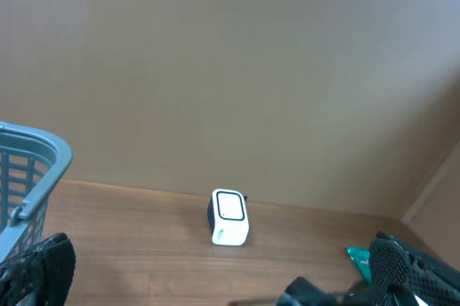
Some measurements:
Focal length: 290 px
Q: How far do the arm's fingertips sit from the grey plastic basket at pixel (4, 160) (centimetres)?
A: 44.6 centimeters
